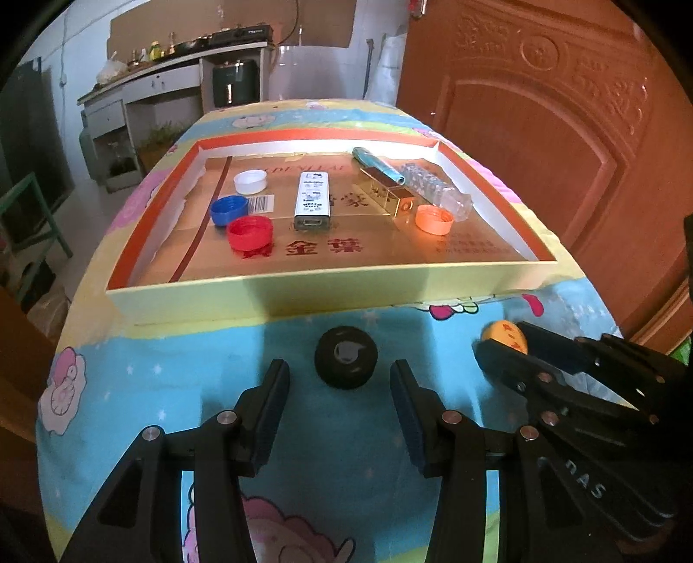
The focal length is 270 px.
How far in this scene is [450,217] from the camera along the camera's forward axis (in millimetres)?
199

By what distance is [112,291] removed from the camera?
0.103 metres

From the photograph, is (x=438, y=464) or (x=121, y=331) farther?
(x=121, y=331)

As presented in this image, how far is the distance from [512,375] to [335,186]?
0.686 ft

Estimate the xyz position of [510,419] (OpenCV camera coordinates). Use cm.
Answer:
(9.3, 6.8, 11.5)

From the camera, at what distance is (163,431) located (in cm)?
6.4

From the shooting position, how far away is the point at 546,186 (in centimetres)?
40.6

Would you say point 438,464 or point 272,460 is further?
point 272,460

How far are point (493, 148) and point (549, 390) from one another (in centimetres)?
61.8

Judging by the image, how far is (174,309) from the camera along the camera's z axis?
12.2cm

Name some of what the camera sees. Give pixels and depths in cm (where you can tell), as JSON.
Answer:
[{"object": "carved wooden door", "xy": [563, 108]}, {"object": "dark air fryer", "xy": [235, 82], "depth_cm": 103.1}]

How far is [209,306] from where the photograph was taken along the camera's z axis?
125mm

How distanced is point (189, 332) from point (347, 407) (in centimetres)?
9.4

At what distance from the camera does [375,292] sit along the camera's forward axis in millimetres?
140

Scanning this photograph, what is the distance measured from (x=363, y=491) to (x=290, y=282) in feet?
0.333

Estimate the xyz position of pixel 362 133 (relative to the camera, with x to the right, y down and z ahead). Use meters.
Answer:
(0.024, -0.194, 0.275)

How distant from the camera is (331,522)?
0.273ft

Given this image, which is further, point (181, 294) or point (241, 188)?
point (241, 188)
